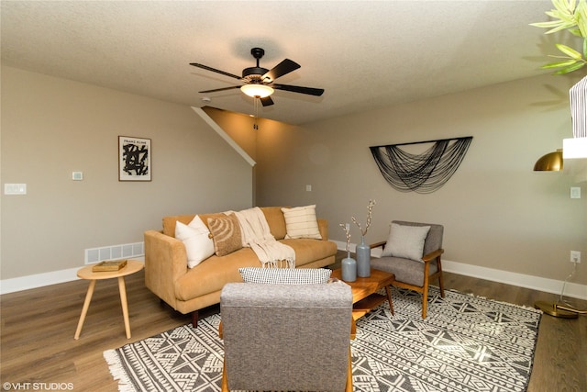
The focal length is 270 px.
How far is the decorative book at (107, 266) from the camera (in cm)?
217.8
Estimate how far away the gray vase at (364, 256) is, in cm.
253.3
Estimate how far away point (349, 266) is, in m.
2.42
